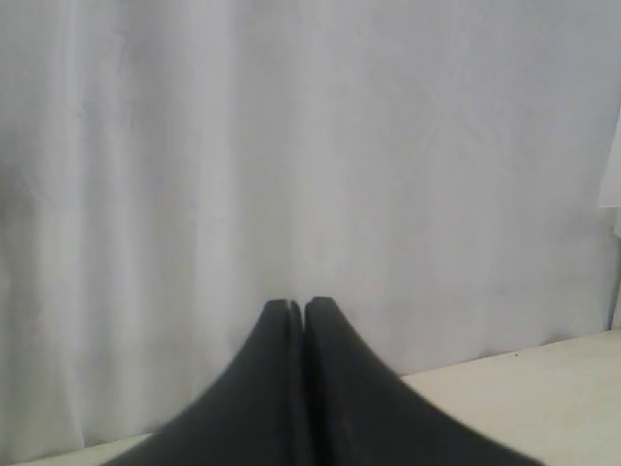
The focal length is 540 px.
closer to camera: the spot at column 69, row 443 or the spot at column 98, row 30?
spot at column 98, row 30
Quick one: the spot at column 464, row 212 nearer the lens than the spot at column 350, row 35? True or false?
false
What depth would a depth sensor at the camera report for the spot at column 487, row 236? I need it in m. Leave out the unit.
0.892
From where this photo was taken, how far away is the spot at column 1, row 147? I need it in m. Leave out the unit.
0.549
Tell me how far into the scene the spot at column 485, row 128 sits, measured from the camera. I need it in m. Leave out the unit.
0.829
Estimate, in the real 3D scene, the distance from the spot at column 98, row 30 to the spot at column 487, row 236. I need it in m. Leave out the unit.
0.644
